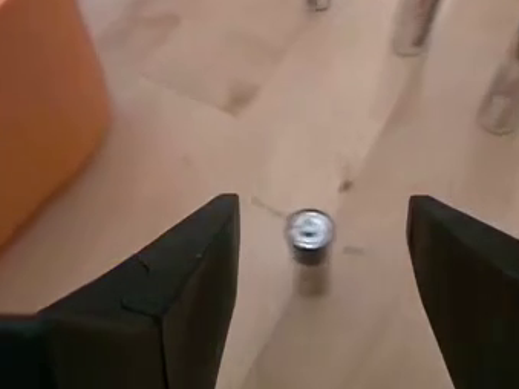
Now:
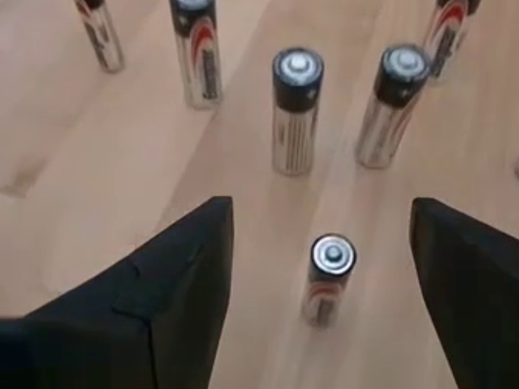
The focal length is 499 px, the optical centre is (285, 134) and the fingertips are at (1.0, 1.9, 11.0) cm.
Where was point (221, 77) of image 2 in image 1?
[435, 25]
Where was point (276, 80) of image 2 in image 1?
out of view
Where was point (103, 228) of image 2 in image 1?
[314, 156]
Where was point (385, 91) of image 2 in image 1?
out of view
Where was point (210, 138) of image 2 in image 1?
[416, 86]
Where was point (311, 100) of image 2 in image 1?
out of view
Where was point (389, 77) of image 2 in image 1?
out of view
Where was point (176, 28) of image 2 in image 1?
out of view
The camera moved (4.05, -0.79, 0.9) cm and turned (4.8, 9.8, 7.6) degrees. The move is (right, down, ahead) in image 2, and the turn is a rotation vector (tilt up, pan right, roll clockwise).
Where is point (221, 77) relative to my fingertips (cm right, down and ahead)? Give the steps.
Same point in image 1: (435, 25)
Lens distortion: small
With the camera's turn undone = (435, 25) rotated by (-4.8, -9.8, -7.6) degrees = (332, 59)
Shift in x = 332 - 221 = 111 px
Pixels from centre = 332 - 285 = 47 px
Depth = (focal length * move right - pixels from centre * move ahead) / shift = (499 * 4.05 - 47 * 0.9) / 111 = (2020.95 - 42.3) / 111 = 1978.65 / 111 = 17.8 cm
Right of the camera = (x - centre x) * depth / focal length = (221 - 285) * 17.8 / 499 = -2.3 cm
Down from the camera = (y - centre y) * depth / focal length = (77 - 134) * 17.8 / 499 = -2.0 cm
From the fingertips = (right, down, depth) - fingertips = (-2.3, -2.0, 17.8) - (1.0, 1.9, 11.0) = (-3.3, -3.9, 6.8) cm
Between the fingers? no
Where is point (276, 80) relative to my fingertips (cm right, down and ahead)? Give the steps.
Same point in image 1: out of view, so can't triangulate
Depth by eye ~ 13.4 cm
Right of the camera = (x - centre x) * depth / focal length = (276 - 285) * 13.4 / 499 = -0.2 cm
Down from the camera = (y - centre y) * depth / focal length = (80 - 134) * 13.4 / 499 = -1.5 cm
From the fingertips = (right, down, depth) - fingertips = (-0.2, -1.5, 13.4) - (1.0, 1.9, 11.0) = (-1.2, -3.4, 2.4) cm
Between the fingers? no
